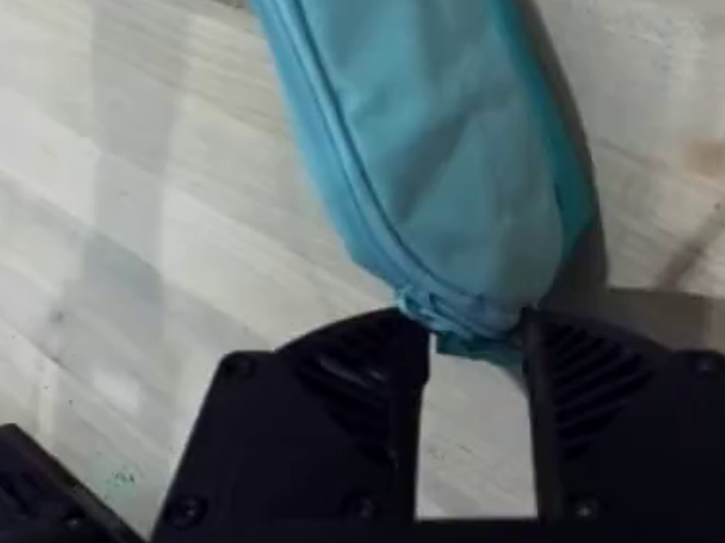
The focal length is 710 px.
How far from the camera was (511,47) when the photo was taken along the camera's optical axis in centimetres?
21.1

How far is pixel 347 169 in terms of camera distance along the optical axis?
0.621ft

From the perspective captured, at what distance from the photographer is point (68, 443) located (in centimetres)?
44.8

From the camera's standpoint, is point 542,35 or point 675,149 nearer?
point 675,149

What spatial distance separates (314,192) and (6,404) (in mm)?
294

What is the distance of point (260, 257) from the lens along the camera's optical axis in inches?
13.15

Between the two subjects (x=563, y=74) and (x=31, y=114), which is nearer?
(x=563, y=74)

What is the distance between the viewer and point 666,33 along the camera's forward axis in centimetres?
21.1

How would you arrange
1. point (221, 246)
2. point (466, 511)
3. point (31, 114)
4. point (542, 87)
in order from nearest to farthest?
point (542, 87), point (466, 511), point (221, 246), point (31, 114)

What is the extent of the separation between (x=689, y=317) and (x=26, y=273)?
0.39 m

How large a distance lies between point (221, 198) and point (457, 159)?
17.7 cm

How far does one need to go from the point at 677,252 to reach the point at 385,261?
0.10m

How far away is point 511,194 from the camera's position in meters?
0.20

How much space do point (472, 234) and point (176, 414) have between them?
0.800ft

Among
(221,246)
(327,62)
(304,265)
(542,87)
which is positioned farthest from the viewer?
(221,246)

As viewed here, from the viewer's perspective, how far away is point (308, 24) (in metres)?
0.20

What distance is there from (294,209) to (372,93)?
0.13 metres

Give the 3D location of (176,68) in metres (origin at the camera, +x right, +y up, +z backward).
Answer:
(-0.088, 0.098, -0.355)

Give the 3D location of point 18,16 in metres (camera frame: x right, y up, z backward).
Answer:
(-0.193, 0.146, -0.433)

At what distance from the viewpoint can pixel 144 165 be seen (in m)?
0.38

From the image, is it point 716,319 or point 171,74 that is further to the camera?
point 171,74

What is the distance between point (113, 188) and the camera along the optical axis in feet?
1.30

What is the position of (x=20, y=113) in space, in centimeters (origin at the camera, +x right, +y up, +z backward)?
(-19.6, 9.2, -44.2)
